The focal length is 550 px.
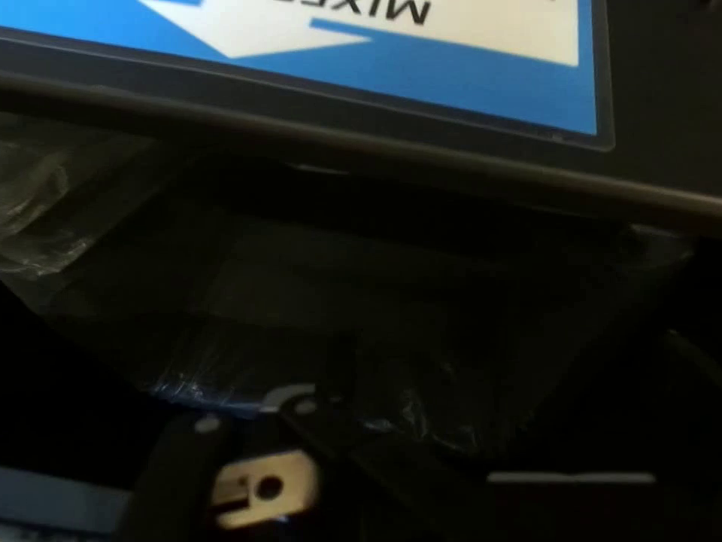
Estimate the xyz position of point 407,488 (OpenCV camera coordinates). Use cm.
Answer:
(0.7, 3.3, 8.4)

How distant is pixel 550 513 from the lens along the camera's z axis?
0.086 meters

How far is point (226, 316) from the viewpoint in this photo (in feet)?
1.878

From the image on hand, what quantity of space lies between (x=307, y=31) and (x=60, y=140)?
181 mm

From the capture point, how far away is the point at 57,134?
0.326 metres

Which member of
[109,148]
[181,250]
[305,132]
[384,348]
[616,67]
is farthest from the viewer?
[384,348]

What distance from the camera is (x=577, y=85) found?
22.2 centimetres

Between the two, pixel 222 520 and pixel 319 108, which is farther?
pixel 319 108

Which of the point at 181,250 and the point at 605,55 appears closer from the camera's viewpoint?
the point at 605,55

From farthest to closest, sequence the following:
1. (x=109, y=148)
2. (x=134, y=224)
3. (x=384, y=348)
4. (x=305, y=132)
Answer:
(x=384, y=348) > (x=134, y=224) > (x=109, y=148) > (x=305, y=132)

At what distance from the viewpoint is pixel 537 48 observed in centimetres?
23.3

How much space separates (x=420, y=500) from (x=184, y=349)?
50.6 cm

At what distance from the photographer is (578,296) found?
0.999 feet

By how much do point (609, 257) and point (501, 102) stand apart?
10.1 cm

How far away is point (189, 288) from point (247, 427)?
442 mm

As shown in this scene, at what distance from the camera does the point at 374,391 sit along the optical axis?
54.6 cm

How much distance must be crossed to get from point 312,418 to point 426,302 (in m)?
0.443

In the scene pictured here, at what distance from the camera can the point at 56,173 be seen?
33.9 cm

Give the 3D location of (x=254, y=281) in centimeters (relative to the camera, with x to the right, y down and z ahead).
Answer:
(-10.8, 1.1, 57.4)

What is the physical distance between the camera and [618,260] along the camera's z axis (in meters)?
0.260

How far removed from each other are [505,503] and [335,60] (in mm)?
188

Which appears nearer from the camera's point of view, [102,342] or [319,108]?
[319,108]

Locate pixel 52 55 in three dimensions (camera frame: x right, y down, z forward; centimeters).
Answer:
(-11.6, -8.1, 21.8)
